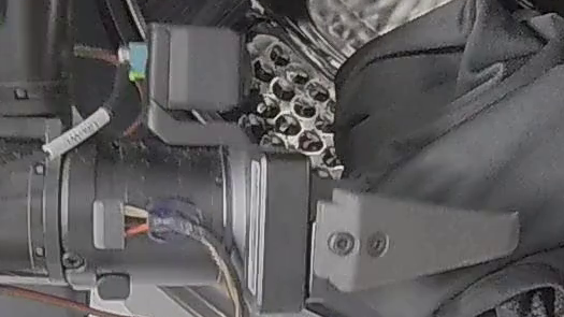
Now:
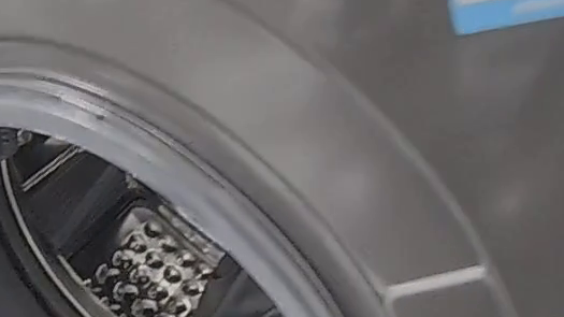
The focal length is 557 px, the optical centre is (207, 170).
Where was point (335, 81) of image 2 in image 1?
out of view
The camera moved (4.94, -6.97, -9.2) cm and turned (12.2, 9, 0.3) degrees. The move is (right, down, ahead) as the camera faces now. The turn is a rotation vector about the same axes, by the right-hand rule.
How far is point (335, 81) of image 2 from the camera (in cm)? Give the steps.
In image 1: out of view, so can't triangulate
Depth by eye ≈ 15.3 cm
